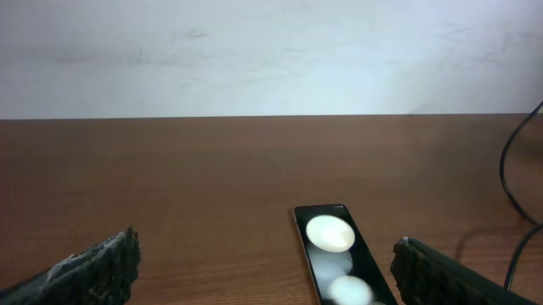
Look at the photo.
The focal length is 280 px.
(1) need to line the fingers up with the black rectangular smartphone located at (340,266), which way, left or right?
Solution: right
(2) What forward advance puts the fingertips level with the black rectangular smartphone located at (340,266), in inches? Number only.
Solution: 5.3
